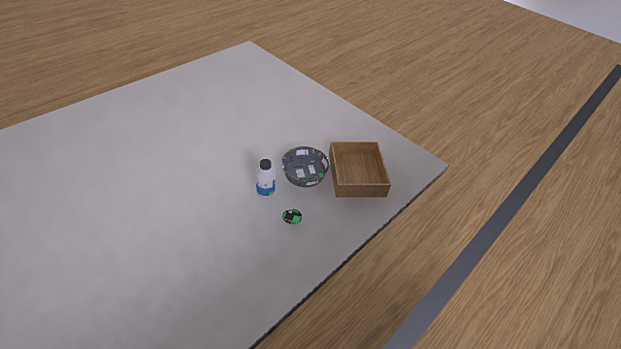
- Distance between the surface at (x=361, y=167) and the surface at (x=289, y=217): 298 millimetres
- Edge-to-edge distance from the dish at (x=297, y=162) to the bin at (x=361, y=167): 12 millimetres
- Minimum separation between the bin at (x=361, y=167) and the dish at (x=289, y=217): 121 millimetres
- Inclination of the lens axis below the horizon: 47 degrees
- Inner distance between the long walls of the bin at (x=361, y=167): 142 millimetres
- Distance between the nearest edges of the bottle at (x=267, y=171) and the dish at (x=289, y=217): 65 millimetres
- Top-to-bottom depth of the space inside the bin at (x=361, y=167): 49 millimetres
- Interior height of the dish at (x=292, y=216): 6 millimetres
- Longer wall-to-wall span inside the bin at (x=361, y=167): 172 millimetres
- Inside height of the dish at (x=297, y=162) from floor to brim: 39 millimetres
